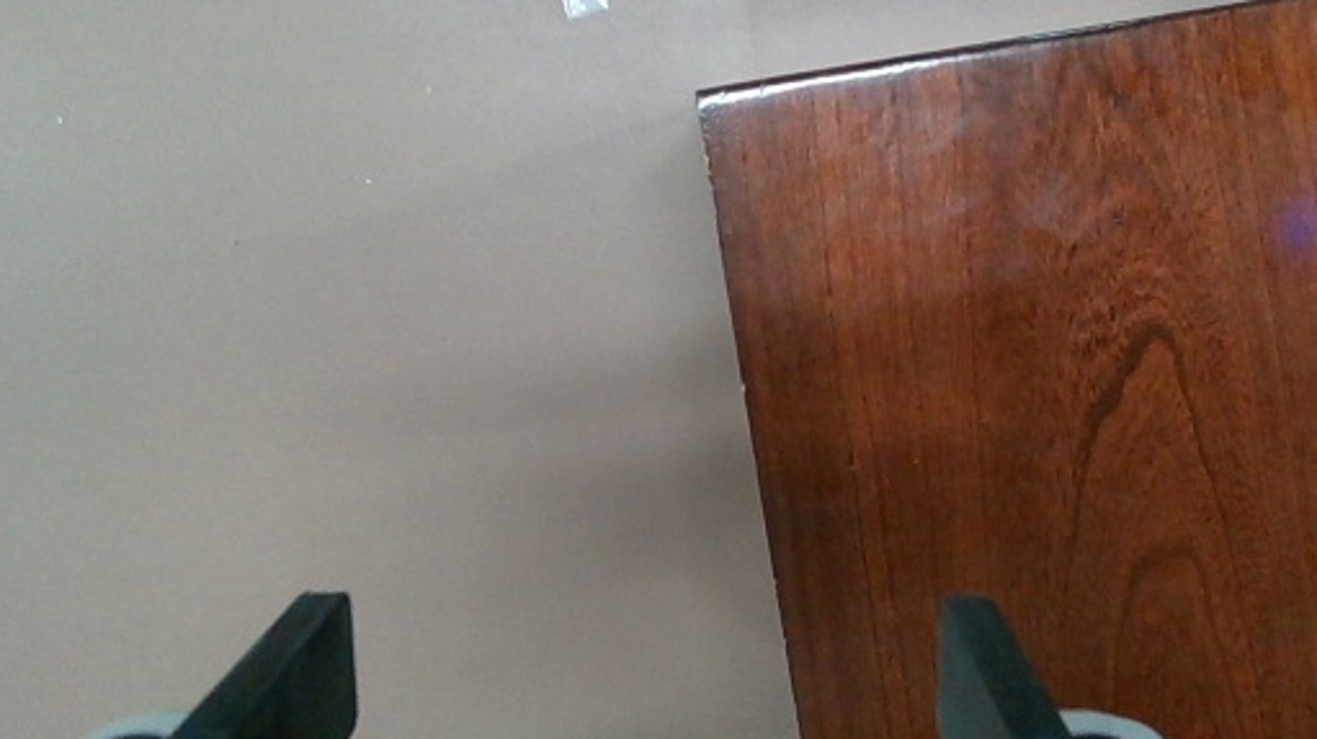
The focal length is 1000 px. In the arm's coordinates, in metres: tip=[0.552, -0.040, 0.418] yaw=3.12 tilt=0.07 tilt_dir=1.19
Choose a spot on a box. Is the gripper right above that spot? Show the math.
Box: at (1086, 405)
Spot straight below the gripper: (707, 251)
Error right in the picture: about 0.149 m
Error up in the picture: about -0.030 m
Picture right, in the arm's axes = (cos(yaw), sin(yaw)) = (cos(3.12), sin(3.12)) = (-1.000, 0.022)
Picture up, in the arm's axes = (-sin(yaw), cos(yaw)) = (-0.022, -1.000)
Move = error right * picture right + error up * picture up = 0.149 * (-1.000, 0.022) + (-0.030) * (-0.022, -1.000) = (-0.148, 0.033) m
Target = tip + move = (0.552, -0.040) + (-0.148, 0.033) = (0.404, -0.007) m
Distance to move = sqrt((-0.148)^2 + 0.033^2) = 0.152 m
Lined up (within 0.02 m)? 0.152 >= 0.02, so no
